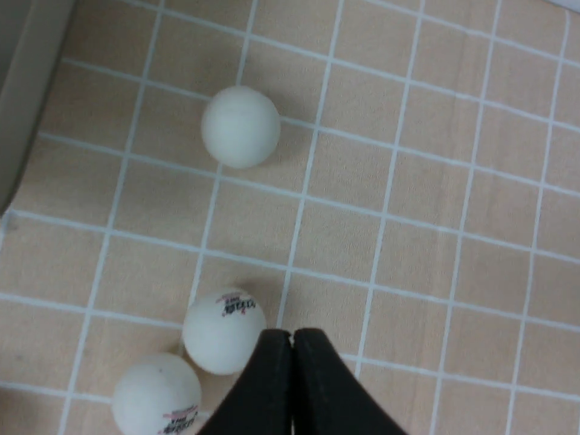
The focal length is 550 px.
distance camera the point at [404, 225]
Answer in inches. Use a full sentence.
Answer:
The point at [404, 225] sits 12.4 in from the camera.
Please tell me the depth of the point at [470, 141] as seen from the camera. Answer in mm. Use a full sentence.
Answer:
The distance from the camera to the point at [470, 141] is 330 mm.
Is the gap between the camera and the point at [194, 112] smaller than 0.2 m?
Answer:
no
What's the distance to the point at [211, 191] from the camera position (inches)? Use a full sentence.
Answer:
Looking through the camera, the point at [211, 191] is about 11.4 in away.
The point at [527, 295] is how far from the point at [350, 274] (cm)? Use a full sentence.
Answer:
As the crow flies, the point at [350, 274] to the point at [527, 295] is 11.1 cm.
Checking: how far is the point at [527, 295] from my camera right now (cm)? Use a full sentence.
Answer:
The point at [527, 295] appears at a camera distance of 32.9 cm.
